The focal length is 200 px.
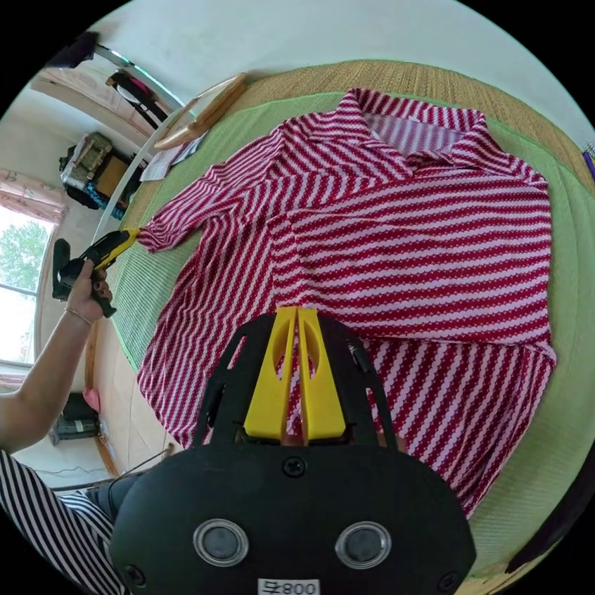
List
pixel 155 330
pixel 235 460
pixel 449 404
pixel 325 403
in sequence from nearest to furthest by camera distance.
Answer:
1. pixel 235 460
2. pixel 325 403
3. pixel 449 404
4. pixel 155 330

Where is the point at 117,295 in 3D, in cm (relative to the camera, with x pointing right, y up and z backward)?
(-61.4, 2.1, -51.1)

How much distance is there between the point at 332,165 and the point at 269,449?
1.137ft

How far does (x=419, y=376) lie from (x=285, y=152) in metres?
0.401

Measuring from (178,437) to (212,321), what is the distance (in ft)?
0.740

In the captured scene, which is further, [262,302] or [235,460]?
[262,302]

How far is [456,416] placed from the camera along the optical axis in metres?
0.139

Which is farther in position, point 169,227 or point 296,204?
point 169,227

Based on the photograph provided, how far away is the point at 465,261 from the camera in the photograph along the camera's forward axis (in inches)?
6.80

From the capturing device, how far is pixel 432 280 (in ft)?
0.601

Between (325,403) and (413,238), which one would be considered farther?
(413,238)

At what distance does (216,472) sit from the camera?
37 mm

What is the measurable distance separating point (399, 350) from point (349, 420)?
0.152m

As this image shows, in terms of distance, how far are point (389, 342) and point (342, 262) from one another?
0.103m

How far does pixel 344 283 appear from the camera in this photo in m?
0.221

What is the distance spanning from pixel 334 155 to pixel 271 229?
16.3cm

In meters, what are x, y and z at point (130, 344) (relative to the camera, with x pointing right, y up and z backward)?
(-0.448, -0.116, -0.406)

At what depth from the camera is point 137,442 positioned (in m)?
1.321

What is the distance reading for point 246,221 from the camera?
1.006ft

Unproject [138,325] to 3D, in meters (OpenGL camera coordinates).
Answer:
(-0.405, -0.064, -0.402)

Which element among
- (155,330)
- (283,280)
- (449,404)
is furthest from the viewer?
(155,330)

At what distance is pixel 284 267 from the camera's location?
0.255 meters

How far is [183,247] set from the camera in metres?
0.376
